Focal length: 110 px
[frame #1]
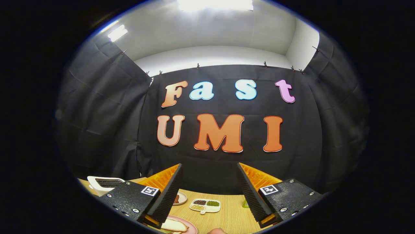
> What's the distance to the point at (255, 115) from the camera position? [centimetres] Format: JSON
{"value_cm": 77.3}
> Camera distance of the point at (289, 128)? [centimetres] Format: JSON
{"value_cm": 66.5}
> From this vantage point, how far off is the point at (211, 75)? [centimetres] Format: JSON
{"value_cm": 104.8}
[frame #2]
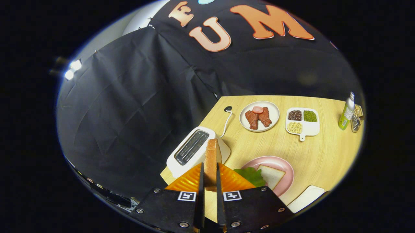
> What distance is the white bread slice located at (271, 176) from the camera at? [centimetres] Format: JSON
{"value_cm": 25.1}
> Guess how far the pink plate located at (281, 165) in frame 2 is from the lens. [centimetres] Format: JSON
{"value_cm": 26.5}
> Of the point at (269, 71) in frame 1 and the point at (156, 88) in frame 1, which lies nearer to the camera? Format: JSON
{"value": "point at (269, 71) in frame 1"}
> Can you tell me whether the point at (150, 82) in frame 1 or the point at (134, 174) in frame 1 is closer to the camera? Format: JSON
{"value": "point at (134, 174) in frame 1"}
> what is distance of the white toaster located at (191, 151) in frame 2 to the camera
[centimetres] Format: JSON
{"value_cm": 32.2}
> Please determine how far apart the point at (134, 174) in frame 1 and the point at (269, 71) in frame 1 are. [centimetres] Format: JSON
{"value_cm": 196.4}
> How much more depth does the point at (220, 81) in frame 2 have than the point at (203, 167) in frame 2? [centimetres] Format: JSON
{"value_cm": 91.5}
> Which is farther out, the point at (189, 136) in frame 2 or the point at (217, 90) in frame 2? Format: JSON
{"value": "point at (217, 90) in frame 2"}
